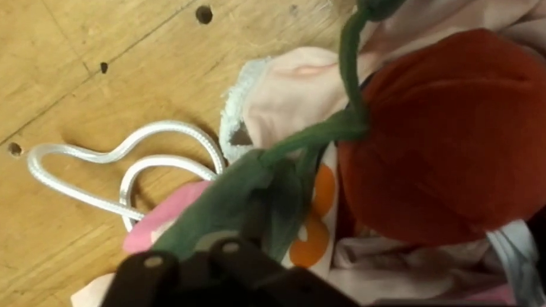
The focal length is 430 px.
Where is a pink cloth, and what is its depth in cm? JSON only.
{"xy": [148, 229], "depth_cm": 24.2}
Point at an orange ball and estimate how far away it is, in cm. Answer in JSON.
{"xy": [456, 168], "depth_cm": 12.5}
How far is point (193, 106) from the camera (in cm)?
24.6
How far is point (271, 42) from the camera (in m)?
0.227
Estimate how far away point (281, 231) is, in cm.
16.2
